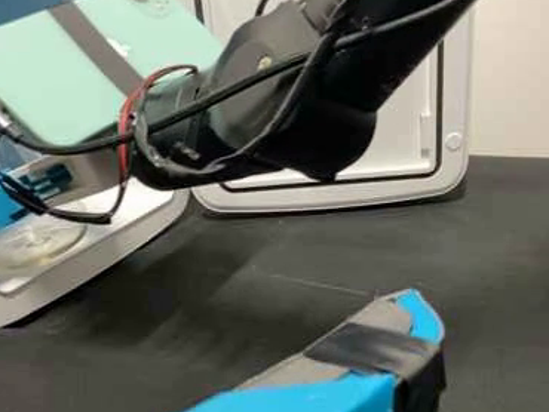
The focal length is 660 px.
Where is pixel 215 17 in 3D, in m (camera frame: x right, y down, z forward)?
(-0.051, -0.165, 0.599)

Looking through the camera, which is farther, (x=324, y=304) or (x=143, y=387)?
(x=324, y=304)

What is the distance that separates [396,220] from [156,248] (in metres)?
0.220

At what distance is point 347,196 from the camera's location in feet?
2.096

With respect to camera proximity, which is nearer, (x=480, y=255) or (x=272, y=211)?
(x=480, y=255)

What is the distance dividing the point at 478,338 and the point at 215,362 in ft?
0.541

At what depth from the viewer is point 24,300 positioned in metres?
0.478

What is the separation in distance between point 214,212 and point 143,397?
30.5cm

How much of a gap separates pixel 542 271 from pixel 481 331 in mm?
103

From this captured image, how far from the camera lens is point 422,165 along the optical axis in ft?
2.094

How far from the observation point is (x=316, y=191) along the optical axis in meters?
0.640

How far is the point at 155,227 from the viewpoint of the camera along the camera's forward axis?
0.614m

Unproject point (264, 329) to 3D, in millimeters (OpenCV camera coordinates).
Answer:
(-6, 83, 441)

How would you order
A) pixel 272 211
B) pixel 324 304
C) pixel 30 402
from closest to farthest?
pixel 30 402 < pixel 324 304 < pixel 272 211

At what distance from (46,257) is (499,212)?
0.392m

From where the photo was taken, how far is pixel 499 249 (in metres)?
0.527

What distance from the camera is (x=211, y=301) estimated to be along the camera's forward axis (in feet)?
1.598

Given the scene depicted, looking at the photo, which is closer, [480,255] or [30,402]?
[30,402]

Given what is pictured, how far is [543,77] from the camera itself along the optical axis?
27.86 inches

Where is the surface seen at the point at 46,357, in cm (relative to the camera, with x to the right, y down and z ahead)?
(-14.6, 9.8, 43.2)

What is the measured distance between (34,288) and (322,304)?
0.207 m

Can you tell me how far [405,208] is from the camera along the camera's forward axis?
0.635 meters

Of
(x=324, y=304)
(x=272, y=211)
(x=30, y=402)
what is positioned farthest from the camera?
(x=272, y=211)
